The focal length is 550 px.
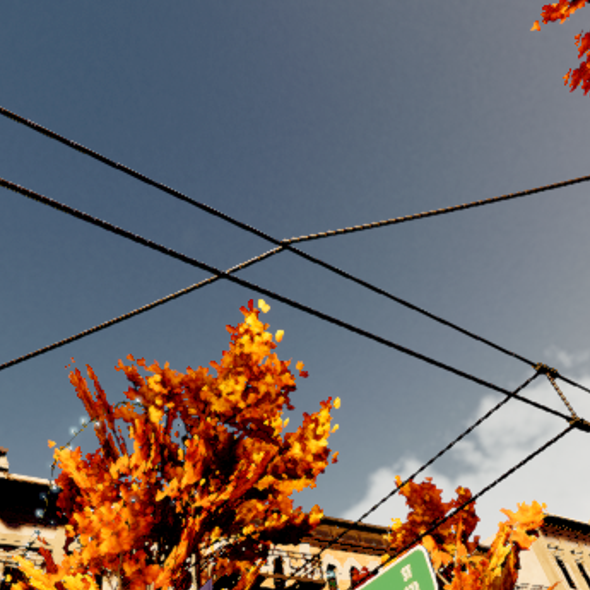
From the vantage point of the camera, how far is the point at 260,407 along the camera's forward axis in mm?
9191

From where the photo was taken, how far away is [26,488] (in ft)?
42.2

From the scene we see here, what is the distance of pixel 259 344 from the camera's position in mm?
8984

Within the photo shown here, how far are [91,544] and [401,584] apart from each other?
5685mm

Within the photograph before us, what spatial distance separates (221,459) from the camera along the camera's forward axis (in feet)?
30.2

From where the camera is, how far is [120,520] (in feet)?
28.7

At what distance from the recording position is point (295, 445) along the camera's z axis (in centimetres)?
925

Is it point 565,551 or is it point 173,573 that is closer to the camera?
point 173,573

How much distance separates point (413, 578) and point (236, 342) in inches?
203

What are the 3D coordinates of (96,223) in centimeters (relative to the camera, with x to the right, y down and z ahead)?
(-81, -28, 232)

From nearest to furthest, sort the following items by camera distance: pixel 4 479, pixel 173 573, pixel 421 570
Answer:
pixel 421 570 < pixel 173 573 < pixel 4 479

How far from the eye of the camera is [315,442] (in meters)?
9.20

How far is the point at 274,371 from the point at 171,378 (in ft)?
5.80

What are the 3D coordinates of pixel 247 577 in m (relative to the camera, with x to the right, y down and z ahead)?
(-0.95, 5.73, 10.49)

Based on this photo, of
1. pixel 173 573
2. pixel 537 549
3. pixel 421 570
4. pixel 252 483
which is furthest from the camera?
pixel 537 549

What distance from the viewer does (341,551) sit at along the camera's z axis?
58.2 feet

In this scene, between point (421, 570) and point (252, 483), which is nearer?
point (421, 570)

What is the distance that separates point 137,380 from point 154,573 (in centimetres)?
316

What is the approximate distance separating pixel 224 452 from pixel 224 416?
2.02ft

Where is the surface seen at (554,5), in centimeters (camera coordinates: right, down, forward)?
(361, -393, 792)

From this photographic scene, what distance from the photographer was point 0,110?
2.54 metres

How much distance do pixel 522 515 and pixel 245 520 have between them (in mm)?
8254
